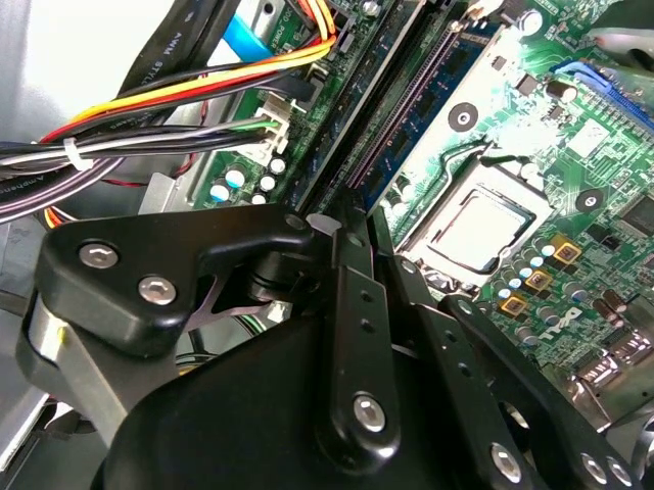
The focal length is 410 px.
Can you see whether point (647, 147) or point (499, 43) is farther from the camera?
Point (647, 147)
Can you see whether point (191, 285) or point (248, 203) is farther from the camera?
Point (248, 203)
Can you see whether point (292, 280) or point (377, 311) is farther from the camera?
Point (292, 280)
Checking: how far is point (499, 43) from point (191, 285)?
Approximately 138 mm
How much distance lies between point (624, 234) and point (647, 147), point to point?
Approximately 43 mm
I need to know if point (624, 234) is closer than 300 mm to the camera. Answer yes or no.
Yes
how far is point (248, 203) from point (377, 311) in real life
Approximately 97 mm
